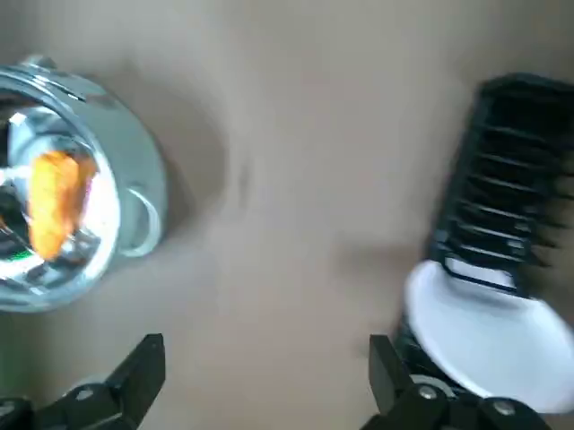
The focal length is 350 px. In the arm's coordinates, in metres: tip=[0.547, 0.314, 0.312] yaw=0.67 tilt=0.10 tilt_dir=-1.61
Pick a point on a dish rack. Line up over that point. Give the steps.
Dish rack: pixel (508, 172)
Where the gripper would land: (298, 211)
Error right in the image ≈ 0.247 m
Error up in the image ≈ 0.054 m
Image right, in the arm's axes = (cos(yaw), sin(yaw)) = (cos(0.67), sin(0.67)) = (0.784, 0.621)
Image up, in the arm's axes = (-sin(yaw), cos(yaw)) = (-0.621, 0.784)
Move = error right * image right + error up * image up = 0.247 * (0.784, 0.621) + 0.054 * (-0.621, 0.784) = (0.160, 0.196) m
New position = tip + move = (0.547, 0.314) + (0.160, 0.196) = (0.707, 0.510) m
Length of the move = sqrt(0.160^2 + 0.196^2) = 0.253 m
Lined up before the move (within 0.02 m)? 0.253 >= 0.02, so no
